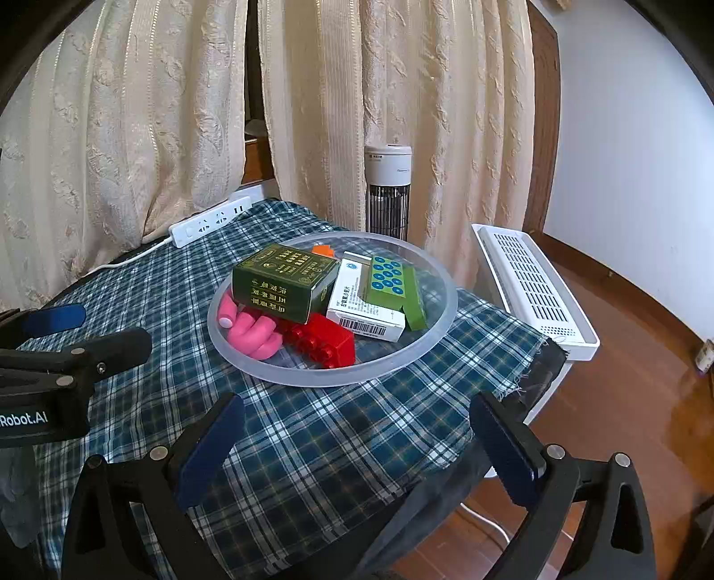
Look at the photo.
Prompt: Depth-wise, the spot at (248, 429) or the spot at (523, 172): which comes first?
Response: The spot at (248, 429)

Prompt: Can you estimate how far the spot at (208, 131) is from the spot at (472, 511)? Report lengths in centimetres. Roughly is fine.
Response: Approximately 125 cm

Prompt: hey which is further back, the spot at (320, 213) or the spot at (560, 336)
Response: The spot at (320, 213)

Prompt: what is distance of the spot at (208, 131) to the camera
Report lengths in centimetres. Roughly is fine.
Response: Approximately 35 cm

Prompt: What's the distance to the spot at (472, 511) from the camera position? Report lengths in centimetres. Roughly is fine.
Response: Approximately 71 cm

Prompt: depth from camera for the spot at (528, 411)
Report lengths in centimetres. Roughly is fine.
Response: Approximately 17 cm

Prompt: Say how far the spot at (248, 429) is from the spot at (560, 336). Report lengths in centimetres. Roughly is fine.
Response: Approximately 49 cm

